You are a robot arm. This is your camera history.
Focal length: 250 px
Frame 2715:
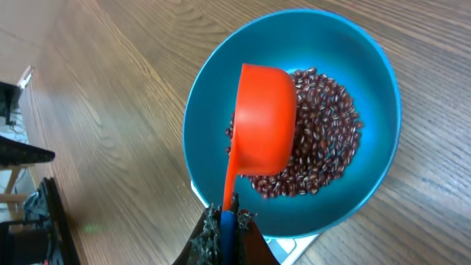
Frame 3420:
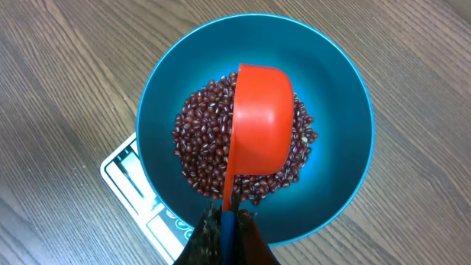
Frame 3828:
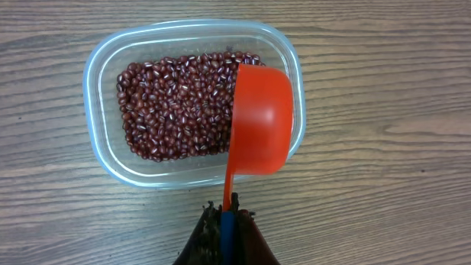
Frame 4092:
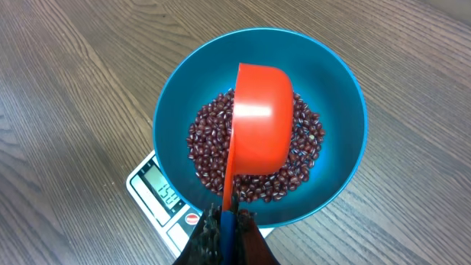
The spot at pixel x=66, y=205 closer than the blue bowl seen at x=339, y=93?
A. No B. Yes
A.
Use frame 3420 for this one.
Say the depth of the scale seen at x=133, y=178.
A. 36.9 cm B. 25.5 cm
B.
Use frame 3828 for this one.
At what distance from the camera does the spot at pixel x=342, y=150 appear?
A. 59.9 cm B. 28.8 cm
B.
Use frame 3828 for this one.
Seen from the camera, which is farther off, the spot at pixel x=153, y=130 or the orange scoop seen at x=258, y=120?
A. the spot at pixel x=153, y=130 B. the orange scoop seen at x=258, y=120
A.
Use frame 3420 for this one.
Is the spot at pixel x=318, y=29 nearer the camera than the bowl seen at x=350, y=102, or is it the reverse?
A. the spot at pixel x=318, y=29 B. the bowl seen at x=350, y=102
B.
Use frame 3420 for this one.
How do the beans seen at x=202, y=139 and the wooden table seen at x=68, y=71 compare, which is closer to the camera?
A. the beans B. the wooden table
A.
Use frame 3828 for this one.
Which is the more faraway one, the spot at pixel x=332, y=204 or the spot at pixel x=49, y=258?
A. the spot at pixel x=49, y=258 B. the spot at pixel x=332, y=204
B.
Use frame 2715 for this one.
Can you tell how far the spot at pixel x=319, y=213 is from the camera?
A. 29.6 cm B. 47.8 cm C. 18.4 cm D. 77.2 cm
C.
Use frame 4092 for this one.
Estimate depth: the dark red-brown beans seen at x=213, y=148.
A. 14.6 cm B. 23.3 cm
B.
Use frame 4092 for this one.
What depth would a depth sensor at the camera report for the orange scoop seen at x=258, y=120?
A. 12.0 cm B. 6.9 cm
A.
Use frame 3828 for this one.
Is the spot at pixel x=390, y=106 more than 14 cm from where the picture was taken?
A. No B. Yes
B.
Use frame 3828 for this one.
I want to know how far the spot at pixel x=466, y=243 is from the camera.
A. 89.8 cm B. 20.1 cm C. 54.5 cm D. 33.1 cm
D.
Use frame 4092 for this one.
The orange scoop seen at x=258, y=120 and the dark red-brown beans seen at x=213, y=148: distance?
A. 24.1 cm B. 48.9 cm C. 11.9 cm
C.
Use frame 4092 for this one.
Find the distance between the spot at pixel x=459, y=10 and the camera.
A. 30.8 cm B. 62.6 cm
A.
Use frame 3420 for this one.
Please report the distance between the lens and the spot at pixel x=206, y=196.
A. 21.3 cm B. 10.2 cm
A.
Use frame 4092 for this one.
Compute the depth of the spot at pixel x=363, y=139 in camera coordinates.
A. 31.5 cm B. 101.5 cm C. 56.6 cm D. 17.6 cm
D.
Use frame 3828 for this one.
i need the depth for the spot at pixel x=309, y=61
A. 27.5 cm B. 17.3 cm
A.
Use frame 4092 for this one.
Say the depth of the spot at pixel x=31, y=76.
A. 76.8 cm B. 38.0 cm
B.
